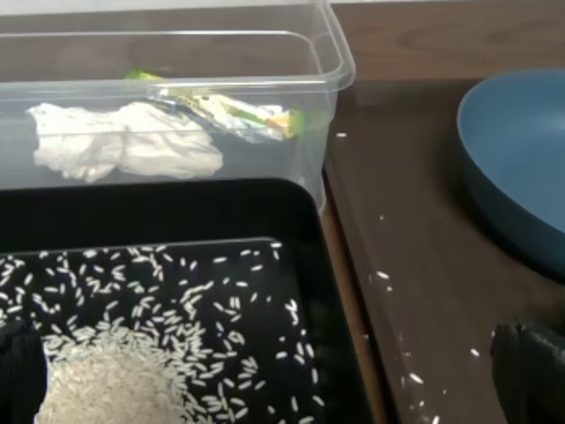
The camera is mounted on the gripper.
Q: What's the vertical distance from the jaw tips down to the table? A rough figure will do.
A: 6 inches.
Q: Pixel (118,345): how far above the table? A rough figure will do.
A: 0 inches.
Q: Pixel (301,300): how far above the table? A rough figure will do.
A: 0 inches.
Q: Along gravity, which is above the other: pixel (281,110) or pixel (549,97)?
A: Pixel (281,110).
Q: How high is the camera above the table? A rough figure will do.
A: 9 inches.
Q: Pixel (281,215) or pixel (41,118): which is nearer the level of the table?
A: Pixel (281,215).
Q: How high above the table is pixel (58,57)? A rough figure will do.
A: 2 inches.
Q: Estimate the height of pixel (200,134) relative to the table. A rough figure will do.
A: 3 inches.
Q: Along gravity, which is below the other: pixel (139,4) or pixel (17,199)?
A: Pixel (17,199).
